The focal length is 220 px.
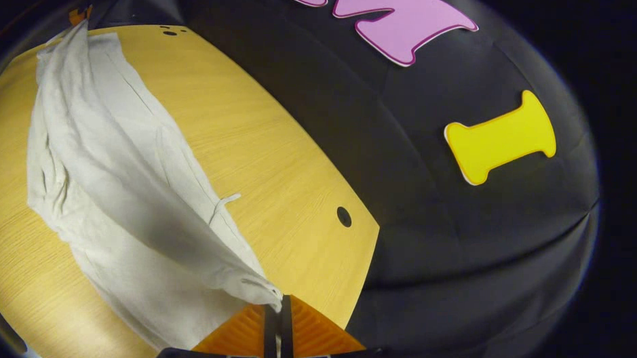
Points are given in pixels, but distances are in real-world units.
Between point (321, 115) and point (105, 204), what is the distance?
0.505 metres

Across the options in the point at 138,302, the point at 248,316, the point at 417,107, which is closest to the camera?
the point at 248,316

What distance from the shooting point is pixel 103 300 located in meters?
0.094

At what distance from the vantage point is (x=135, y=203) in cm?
17.2

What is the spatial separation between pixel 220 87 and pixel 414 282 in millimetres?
791

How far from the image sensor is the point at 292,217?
362 millimetres

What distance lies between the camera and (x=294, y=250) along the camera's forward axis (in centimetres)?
31.7

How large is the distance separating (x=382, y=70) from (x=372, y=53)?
0.050 m

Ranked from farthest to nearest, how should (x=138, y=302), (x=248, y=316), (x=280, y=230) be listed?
(x=280, y=230), (x=138, y=302), (x=248, y=316)

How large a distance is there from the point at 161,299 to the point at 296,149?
43.9 centimetres

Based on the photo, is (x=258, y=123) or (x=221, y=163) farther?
(x=258, y=123)

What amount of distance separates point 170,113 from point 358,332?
2.481 ft

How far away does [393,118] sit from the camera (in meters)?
0.457

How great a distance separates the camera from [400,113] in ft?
1.452

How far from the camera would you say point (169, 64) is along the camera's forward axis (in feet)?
1.288

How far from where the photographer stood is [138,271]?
139mm

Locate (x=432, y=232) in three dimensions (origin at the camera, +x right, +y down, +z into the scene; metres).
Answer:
(0.330, 0.157, 0.540)

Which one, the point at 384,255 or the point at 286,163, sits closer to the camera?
the point at 286,163

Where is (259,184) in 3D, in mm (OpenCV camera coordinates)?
(-99, 9, 359)

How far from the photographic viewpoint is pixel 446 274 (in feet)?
1.570

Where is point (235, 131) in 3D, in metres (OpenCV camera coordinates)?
(-0.160, -0.111, 0.403)

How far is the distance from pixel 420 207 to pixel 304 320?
1.718ft

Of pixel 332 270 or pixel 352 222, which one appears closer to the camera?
pixel 332 270
